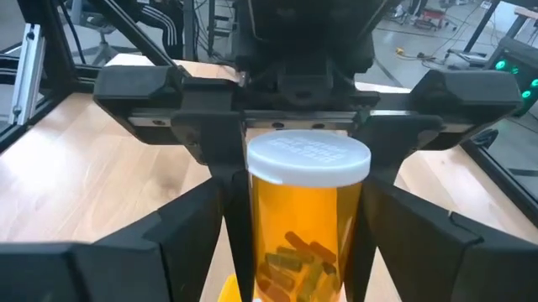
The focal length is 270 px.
### Scanning the photo from top to bottom, which of the cap at column 308, row 158 or the orange pill bottle at column 304, row 226 would you reach first?
Options: the cap | the orange pill bottle
the cap

### With pixel rows counted downward from the top edge, which has the smaller row number, the cap at column 308, row 158 or the orange pill bottle at column 304, row 226?
Options: the cap | the orange pill bottle
the cap

